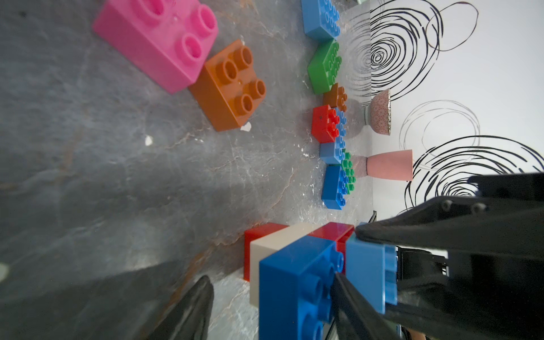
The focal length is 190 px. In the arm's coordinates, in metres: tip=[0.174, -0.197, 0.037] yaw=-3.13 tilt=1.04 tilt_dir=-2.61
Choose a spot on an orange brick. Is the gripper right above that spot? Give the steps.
Orange brick: at (227, 90)
Spot straight below the gripper: (269, 279)
Error right in the image ≈ -0.012 m
Error up in the image ≈ 0.088 m
Image right, in the arm's axes = (cos(yaw), sin(yaw)) = (cos(-3.13), sin(-3.13)) = (-1.000, -0.012)
Image up, in the arm's axes = (-sin(yaw), cos(yaw)) = (0.012, -1.000)
Move = error right * image right + error up * image up = -0.012 * (-1.000, -0.012) + 0.088 * (0.012, -1.000) = (0.013, -0.088) m
Target = tip + move = (0.174, -0.197) + (0.013, -0.088) = (0.187, -0.285) m
Length of the move = sqrt(0.013^2 + (-0.088)^2) = 0.089 m
Lined up (within 0.02 m)? 0.089 >= 0.02, so no
